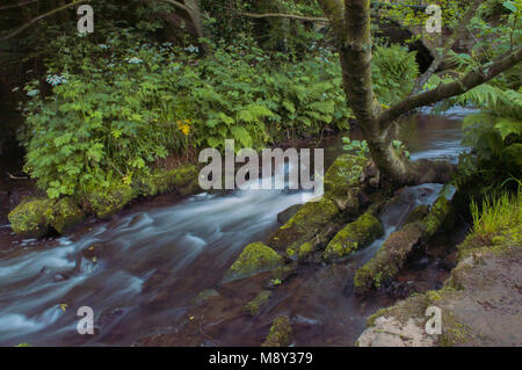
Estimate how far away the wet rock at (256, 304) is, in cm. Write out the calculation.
Endpoints: (267, 289), (248, 314)
Real size ≈ 31.0 cm
Size in pixels = √((267 − 248)² + (314 − 289)²) = 31 px
Focal length ≈ 350 px
Depth = focal length × real size ÷ size in pixels = 350 × 31.0 ÷ 31 = 350.0 cm
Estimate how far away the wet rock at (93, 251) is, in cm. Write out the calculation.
Endpoints: (81, 250), (103, 250)
Real size ≈ 31.9 cm
Size in pixels = 103 − 81 = 22 px
Depth = focal length × real size ÷ size in pixels = 350 × 31.9 ÷ 22 = 507.5 cm
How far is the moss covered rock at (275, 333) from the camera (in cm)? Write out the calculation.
Endpoints: (261, 343), (290, 343)
Real size ≈ 24.3 cm
Size in pixels = 290 − 261 = 29 px
Depth = focal length × real size ÷ size in pixels = 350 × 24.3 ÷ 29 = 293.3 cm
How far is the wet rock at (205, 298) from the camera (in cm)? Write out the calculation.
Endpoints: (193, 303), (219, 292)
Real size ≈ 30.5 cm
Size in pixels = √((219 − 193)² + (303 − 292)²) = 28 px
Depth = focal length × real size ÷ size in pixels = 350 × 30.5 ÷ 28 = 381.2 cm
